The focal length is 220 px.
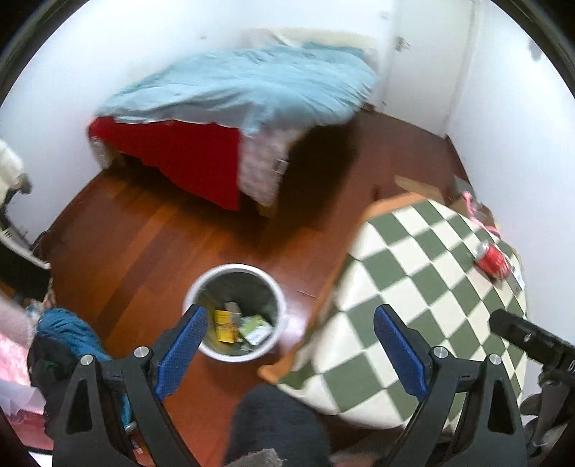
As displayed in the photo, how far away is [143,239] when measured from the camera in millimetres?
917

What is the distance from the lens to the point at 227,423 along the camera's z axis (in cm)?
51.7

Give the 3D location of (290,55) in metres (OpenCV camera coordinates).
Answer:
(0.001, -1.748, 1.512)

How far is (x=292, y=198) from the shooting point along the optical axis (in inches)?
43.35

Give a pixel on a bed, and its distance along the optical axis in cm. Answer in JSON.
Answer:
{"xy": [237, 93], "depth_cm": 53.4}

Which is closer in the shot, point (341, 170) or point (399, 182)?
point (399, 182)

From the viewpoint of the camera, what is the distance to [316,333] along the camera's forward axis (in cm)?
39.2

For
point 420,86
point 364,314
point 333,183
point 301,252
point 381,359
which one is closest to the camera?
point 381,359

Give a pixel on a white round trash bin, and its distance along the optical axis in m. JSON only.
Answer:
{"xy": [235, 275], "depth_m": 0.570}

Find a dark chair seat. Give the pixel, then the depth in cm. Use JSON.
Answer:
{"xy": [273, 424], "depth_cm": 22.0}

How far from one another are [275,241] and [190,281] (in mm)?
395

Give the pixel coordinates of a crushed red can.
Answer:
(494, 259)

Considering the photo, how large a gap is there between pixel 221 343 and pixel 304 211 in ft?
2.324

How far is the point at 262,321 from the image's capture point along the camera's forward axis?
63.6 centimetres

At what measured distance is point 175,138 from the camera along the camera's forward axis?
30.45 inches

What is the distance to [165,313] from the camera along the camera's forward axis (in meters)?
0.724

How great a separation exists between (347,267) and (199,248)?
2.296 ft

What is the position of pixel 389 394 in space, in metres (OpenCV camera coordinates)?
(0.152, 0.232, 0.255)

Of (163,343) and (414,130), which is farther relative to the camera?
(414,130)

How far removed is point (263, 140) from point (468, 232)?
26.62 inches

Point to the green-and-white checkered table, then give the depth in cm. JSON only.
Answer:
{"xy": [413, 273], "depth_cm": 38.5}

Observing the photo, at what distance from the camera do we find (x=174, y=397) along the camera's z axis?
541mm

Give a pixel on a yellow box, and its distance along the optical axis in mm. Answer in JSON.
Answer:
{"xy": [225, 325], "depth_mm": 609}
